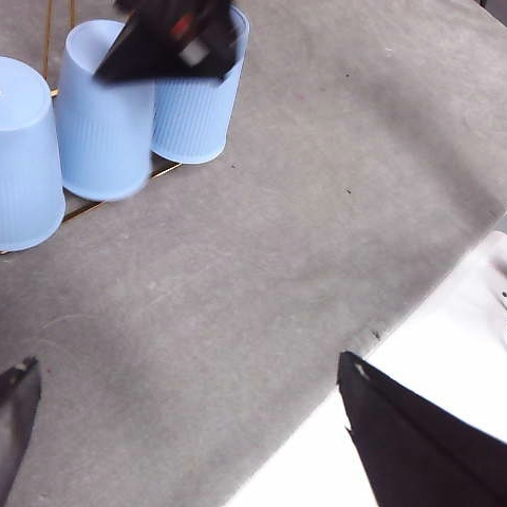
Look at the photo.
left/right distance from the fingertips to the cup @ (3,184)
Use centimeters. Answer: Left: 11.0 centimetres
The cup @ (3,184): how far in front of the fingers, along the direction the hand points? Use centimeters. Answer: About 17.3 centimetres
